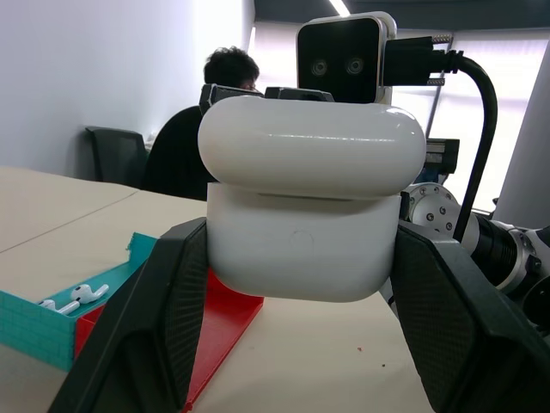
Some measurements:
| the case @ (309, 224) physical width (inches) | 2 |
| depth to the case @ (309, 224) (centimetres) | 8 |
